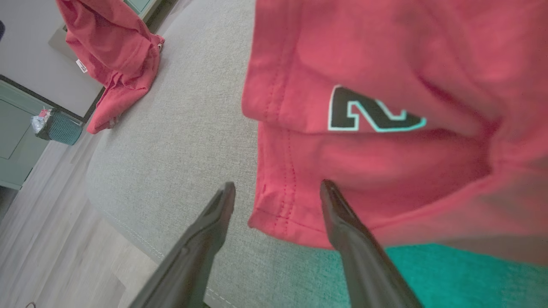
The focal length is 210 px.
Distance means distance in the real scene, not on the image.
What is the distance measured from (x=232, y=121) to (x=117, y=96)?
0.808 feet

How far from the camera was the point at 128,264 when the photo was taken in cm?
74.8

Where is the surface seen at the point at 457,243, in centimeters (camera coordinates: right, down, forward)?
(7.3, 2.9, 8.2)

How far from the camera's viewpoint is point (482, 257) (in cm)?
7.9

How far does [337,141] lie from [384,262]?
1.96 inches

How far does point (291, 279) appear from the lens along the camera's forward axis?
12.1cm

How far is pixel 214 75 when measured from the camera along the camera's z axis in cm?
22.0

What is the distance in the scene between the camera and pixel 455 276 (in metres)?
0.082

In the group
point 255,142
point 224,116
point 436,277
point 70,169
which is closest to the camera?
point 436,277

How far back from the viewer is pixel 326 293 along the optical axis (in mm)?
109

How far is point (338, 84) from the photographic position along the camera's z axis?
0.080 meters

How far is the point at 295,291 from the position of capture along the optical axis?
4.67 inches

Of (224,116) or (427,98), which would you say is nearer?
(427,98)

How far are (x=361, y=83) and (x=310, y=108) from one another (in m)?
0.023

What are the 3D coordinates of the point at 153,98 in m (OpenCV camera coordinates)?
(-0.168, -0.101, 0.289)

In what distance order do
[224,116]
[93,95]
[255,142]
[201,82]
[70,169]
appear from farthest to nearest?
[93,95] → [70,169] → [201,82] → [224,116] → [255,142]

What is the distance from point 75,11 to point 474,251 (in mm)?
424

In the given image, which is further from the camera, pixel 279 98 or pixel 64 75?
pixel 64 75

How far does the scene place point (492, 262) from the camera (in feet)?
0.252

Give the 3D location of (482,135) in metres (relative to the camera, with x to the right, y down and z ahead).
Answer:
(0.068, -0.012, 0.067)

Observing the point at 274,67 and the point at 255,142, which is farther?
the point at 255,142

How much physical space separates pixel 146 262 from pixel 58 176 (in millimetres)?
1546

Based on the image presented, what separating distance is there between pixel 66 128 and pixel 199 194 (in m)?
2.180
